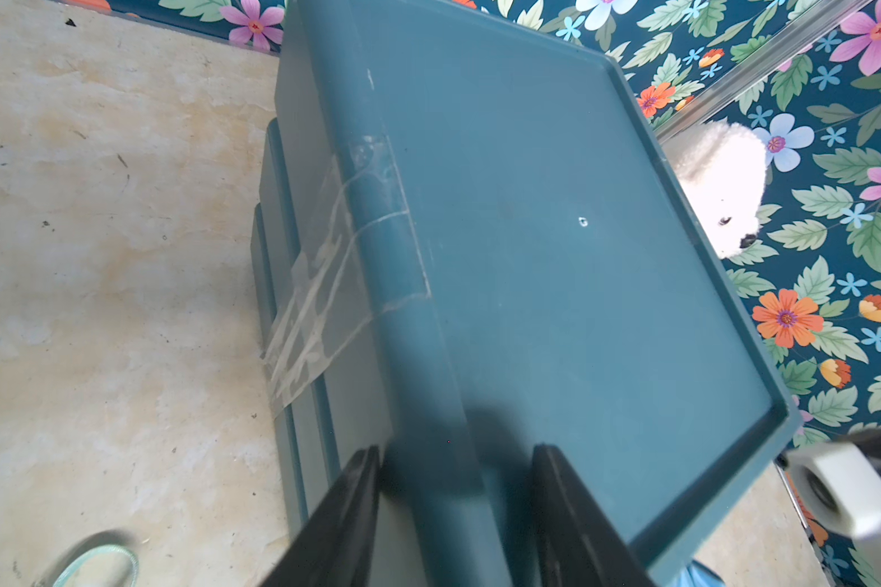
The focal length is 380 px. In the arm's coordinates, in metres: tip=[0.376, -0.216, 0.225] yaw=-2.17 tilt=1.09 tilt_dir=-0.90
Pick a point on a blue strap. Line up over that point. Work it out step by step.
Blue strap: pixel (92, 553)
Going straight down, the gripper lands at: (460, 467)
Error right in the image ≈ -0.102 m
Error up in the image ≈ -0.030 m
Image right, in the arm's axes = (cos(yaw), sin(yaw)) = (cos(-2.17), sin(-2.17)) = (-0.564, -0.826)
Image up, in the arm's axes = (-sin(yaw), cos(yaw)) = (0.826, -0.564)
Move = error right * image right + error up * image up = -0.102 * (-0.564, -0.826) + (-0.030) * (0.826, -0.564) = (0.033, 0.101) m
Goal = tip + move = (0.376, -0.216) + (0.033, 0.101) = (0.409, -0.115) m
Distance to move = sqrt(0.033^2 + 0.101^2) = 0.106 m
Lined up already (within 0.02 m)? 0.106 >= 0.02, so no
